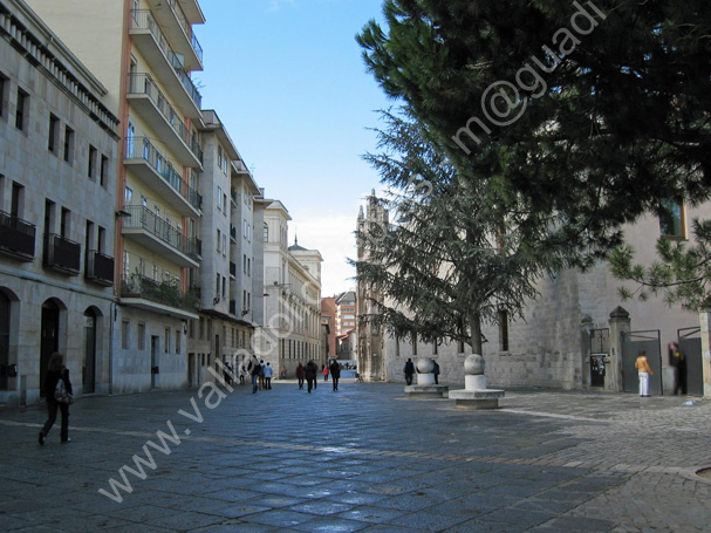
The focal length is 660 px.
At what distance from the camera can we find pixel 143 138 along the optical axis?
30.4 metres

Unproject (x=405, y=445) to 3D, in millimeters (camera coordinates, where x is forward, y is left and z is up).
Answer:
(10579, -806, -2869)

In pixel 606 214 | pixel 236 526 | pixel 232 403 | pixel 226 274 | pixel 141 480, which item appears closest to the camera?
pixel 236 526

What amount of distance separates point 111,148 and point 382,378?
117ft

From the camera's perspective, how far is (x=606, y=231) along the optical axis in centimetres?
968

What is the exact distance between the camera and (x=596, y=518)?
565 centimetres

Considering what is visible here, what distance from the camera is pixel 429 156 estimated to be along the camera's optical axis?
2594 cm

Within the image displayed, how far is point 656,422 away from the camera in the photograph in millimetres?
14068

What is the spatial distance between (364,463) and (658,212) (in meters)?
5.22

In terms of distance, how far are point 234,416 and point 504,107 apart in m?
12.2

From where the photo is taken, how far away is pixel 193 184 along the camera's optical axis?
1668 inches

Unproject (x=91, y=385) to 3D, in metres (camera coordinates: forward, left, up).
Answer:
(26.12, 10.42, -4.72)

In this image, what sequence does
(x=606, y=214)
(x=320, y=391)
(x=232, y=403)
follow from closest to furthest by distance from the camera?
(x=606, y=214)
(x=232, y=403)
(x=320, y=391)

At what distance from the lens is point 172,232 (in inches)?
1407

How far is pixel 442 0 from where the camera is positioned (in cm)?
670

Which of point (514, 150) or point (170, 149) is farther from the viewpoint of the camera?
point (170, 149)

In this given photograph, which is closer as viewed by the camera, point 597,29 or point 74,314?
point 597,29

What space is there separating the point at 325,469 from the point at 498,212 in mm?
4027

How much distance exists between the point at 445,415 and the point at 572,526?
11.3m

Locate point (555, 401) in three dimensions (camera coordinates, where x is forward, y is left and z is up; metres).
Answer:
(22.12, -6.70, -4.51)

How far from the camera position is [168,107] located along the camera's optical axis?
34585 millimetres

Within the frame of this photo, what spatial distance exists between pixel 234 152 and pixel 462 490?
4555 cm

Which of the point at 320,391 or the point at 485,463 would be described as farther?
the point at 320,391
